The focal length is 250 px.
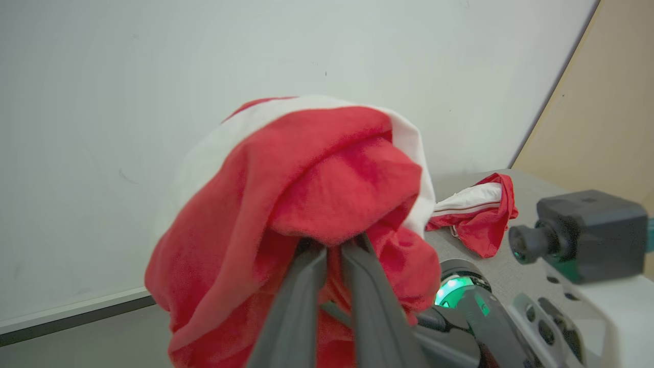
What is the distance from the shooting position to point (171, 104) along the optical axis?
1.492 ft

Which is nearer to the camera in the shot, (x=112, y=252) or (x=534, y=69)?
(x=112, y=252)

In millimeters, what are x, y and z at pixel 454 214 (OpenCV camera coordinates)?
(271, 37, 523)

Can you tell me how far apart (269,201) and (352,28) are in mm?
621

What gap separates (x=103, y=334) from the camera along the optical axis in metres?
0.563

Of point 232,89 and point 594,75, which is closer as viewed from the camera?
point 232,89

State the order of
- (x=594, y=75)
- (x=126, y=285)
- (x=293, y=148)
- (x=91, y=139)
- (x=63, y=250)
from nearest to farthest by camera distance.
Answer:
(x=293, y=148)
(x=91, y=139)
(x=63, y=250)
(x=126, y=285)
(x=594, y=75)

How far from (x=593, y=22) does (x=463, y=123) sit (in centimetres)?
89.8

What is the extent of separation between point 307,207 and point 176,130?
0.500 meters

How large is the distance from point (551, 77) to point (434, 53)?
100.7cm

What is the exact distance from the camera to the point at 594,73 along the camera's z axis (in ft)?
3.466

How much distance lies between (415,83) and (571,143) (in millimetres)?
1032

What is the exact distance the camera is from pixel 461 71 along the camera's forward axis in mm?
844

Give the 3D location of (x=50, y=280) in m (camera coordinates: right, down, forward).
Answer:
(-0.566, 0.172, 0.484)

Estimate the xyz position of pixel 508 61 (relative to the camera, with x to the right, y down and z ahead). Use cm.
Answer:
(73.6, -54.7, 96.9)

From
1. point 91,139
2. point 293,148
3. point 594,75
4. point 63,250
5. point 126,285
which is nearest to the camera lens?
point 293,148

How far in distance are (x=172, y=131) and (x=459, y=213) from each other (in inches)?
23.58

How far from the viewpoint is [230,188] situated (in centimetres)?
9.7

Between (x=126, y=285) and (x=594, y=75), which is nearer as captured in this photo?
(x=126, y=285)

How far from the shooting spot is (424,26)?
669mm

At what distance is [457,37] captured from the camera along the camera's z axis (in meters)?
0.752

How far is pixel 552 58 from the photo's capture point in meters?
1.156

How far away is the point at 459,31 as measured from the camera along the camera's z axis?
2.454 ft
